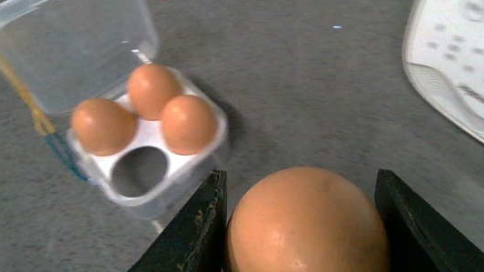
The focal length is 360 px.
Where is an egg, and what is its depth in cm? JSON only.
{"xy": [306, 243], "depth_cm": 7.4}
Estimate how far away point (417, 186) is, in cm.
26.6
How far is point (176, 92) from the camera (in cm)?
29.1
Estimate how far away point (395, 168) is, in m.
0.277
